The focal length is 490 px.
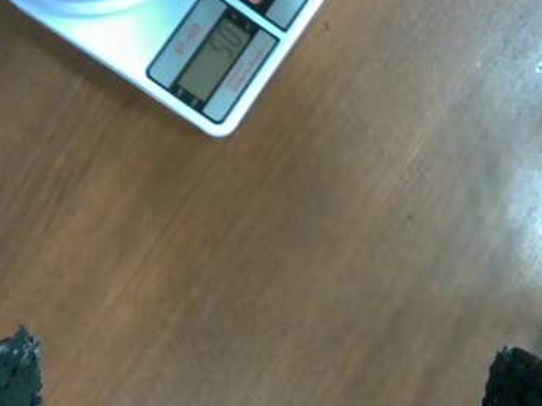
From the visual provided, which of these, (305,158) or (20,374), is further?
(305,158)

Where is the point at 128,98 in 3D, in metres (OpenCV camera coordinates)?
(-0.092, -0.067, 0.310)

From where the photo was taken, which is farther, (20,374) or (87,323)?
(87,323)

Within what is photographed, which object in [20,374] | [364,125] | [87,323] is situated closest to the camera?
[20,374]

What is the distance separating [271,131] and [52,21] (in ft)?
0.490

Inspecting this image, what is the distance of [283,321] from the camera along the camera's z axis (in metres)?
0.300

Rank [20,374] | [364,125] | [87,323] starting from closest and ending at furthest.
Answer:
[20,374] → [87,323] → [364,125]

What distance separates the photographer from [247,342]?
298 millimetres

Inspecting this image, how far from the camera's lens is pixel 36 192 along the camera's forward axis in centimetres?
30.1

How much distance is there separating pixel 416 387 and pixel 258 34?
0.242m

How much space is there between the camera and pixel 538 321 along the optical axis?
309mm

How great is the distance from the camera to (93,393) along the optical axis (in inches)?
11.40

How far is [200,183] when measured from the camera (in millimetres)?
307

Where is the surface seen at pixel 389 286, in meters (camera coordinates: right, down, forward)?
(0.075, 0.053, 0.307)

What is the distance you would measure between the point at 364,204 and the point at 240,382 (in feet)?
0.443

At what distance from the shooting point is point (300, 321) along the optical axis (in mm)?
301

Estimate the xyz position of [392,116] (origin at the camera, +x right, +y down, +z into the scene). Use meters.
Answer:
(0.080, -0.057, 0.319)

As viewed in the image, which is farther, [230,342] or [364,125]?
[364,125]

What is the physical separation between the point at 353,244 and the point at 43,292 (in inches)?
7.62

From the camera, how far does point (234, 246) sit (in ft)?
0.997

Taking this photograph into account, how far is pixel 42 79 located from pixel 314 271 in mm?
213

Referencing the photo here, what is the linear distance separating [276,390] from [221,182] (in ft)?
0.436

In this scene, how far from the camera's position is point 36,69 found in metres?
0.309
